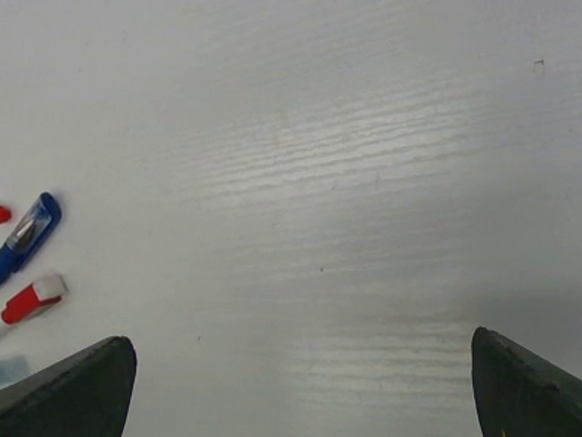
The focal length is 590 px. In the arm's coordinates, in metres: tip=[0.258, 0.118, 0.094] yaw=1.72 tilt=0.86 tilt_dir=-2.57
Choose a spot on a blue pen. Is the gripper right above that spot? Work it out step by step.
Blue pen: pixel (43, 215)
Where the gripper would land: (393, 301)
Error right in the picture ≈ -0.168 m
Error up in the picture ≈ 0.032 m
Picture right, in the arm's axes = (cos(yaw), sin(yaw)) = (cos(1.72), sin(1.72)) = (-0.149, 0.989)
Picture up, in the arm's axes = (-sin(yaw), cos(yaw)) = (-0.989, -0.149)
Move = error right × picture right + error up × picture up = -0.168 × (-0.149, 0.989) + 0.032 × (-0.989, -0.149) = (-0.007, -0.171) m
New position = tip + move = (0.258, 0.118) + (-0.007, -0.171) = (0.251, -0.053) m
Length of the move = √((-0.007)² + (-0.171)²) = 0.171 m
Lined up (within 0.02 m)? 0.171 ≥ 0.02, so no
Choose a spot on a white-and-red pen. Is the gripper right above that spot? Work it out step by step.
White-and-red pen: pixel (46, 289)
Where the gripper would land: (393, 301)
Error right in the picture ≈ -0.168 m
Error up in the picture ≈ -0.002 m
Picture right, in the arm's axes = (cos(yaw), sin(yaw)) = (cos(1.72), sin(1.72)) = (-0.149, 0.989)
Picture up, in the arm's axes = (-sin(yaw), cos(yaw)) = (-0.989, -0.149)
Move = error right × picture right + error up × picture up = -0.168 × (-0.149, 0.989) + (-0.002) × (-0.989, -0.149) = (0.027, -0.166) m
New position = tip + move = (0.258, 0.118) + (0.027, -0.166) = (0.285, -0.048) m
Length of the move = √(0.027² + (-0.166)²) = 0.168 m
Lined up (within 0.02 m)? 0.168 ≥ 0.02, so no
